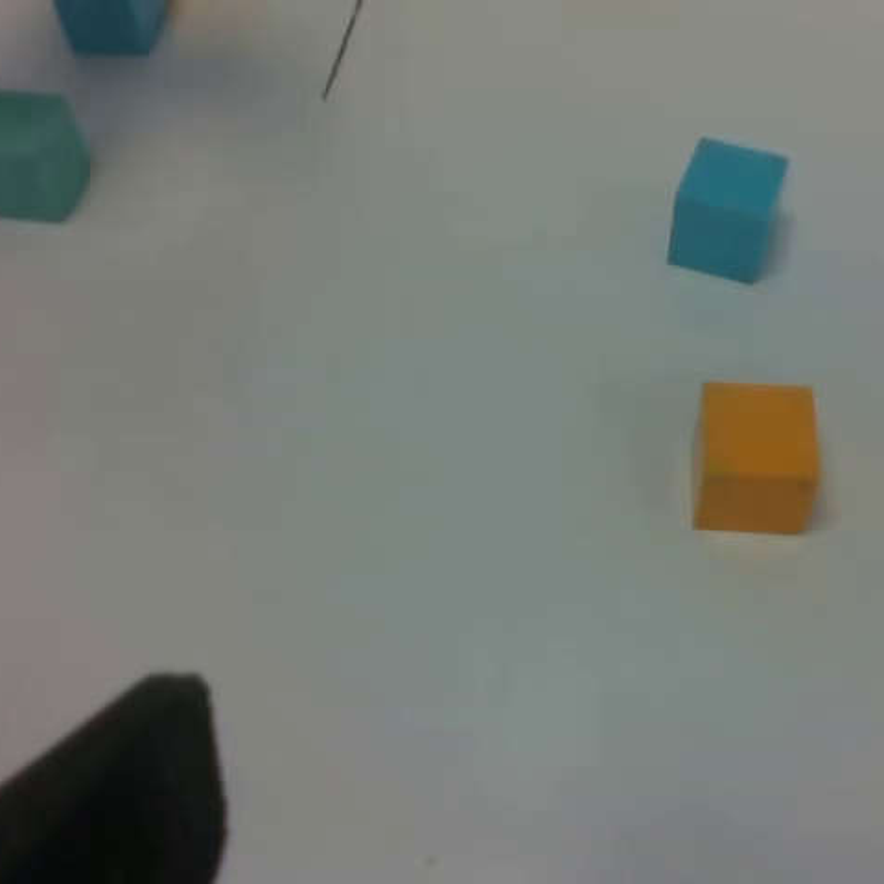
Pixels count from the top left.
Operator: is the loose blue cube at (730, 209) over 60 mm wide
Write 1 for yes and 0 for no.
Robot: 0
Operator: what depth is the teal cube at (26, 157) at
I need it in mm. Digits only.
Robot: 482
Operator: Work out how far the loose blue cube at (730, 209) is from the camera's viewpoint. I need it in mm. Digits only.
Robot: 468
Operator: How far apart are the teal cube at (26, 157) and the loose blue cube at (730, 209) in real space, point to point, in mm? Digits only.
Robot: 299
